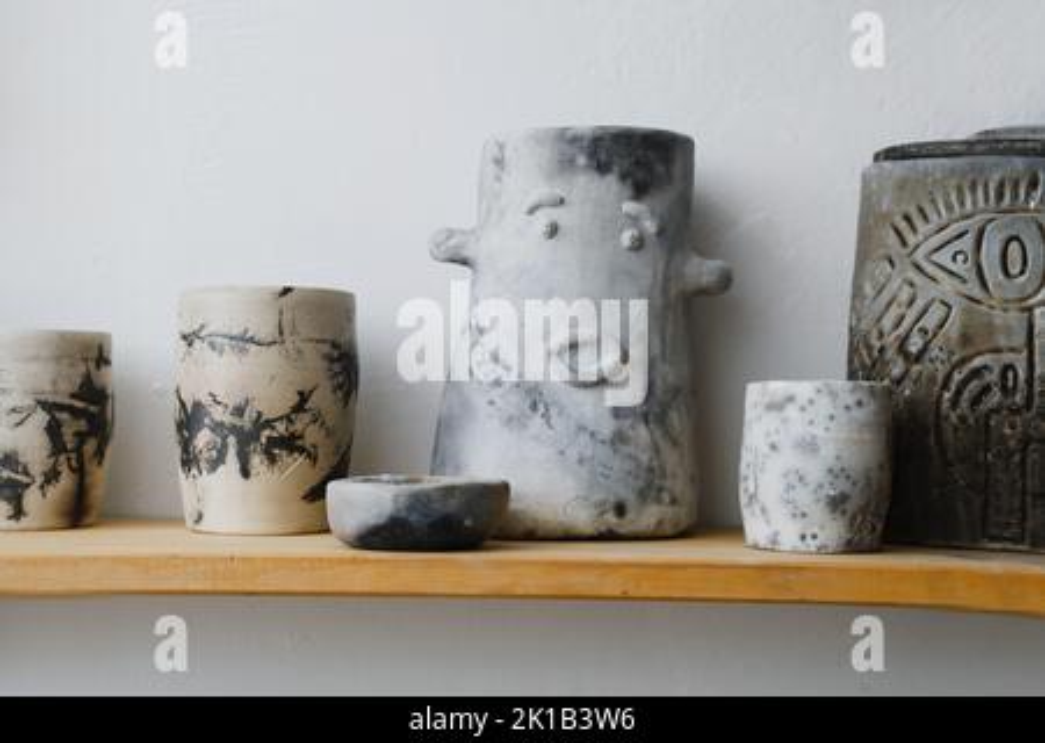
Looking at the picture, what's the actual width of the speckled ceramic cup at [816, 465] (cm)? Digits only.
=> 8.3
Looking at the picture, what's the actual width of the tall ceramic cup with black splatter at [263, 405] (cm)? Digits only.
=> 10.3
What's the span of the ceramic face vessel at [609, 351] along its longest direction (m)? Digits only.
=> 0.238
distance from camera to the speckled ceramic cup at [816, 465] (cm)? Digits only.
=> 127.6
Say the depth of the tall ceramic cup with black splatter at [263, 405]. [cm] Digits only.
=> 133.9
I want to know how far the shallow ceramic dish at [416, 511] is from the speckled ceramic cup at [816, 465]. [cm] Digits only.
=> 22.2
